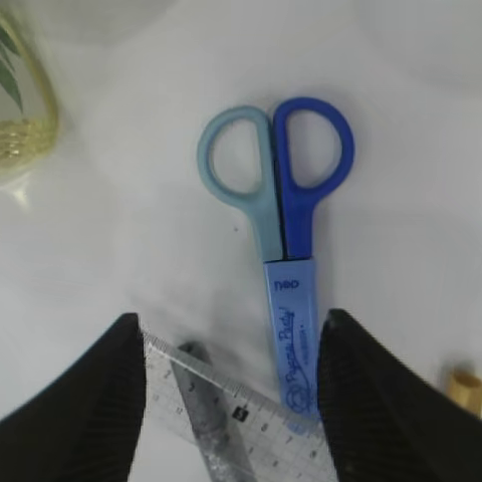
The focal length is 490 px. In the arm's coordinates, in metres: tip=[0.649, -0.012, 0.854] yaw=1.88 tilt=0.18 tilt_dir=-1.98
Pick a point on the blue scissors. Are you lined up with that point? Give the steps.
Blue scissors: pixel (282, 227)
Where the gripper would land: (248, 240)
Gap right in the picture: about 0.013 m
Gap up in the picture: about 0.006 m
Picture right, in the arm's axes = (cos(yaw), sin(yaw)) = (cos(1.88), sin(1.88)) = (-0.304, 0.953)
Picture up, in the arm's axes = (-sin(yaw), cos(yaw)) = (-0.953, -0.304)
Move = gap right * picture right + gap up * picture up = 0.013 * (-0.304, 0.953) + 0.006 * (-0.953, -0.304) = (-0.010, 0.011) m
Target = tip + move = (0.649, -0.012) + (-0.010, 0.011) = (0.639, -0.001) m
Length of the move = sqrt((-0.010)^2 + 0.011^2) = 0.015 m
Lined up (within 0.02 m)? 0.015 < 0.02, so yes
